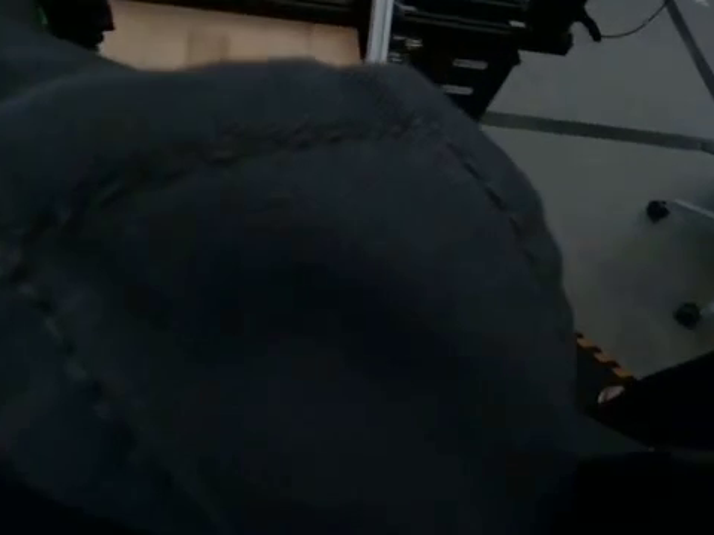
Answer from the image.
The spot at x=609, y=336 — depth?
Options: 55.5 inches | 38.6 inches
55.5 inches
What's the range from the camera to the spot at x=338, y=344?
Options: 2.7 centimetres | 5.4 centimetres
5.4 centimetres
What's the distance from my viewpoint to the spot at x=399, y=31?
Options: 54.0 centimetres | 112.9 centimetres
54.0 centimetres
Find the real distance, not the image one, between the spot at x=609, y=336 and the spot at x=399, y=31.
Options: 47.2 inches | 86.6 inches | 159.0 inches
47.2 inches
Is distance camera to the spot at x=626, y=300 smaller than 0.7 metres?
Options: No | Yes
No
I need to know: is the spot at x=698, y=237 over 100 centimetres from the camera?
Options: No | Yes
Yes
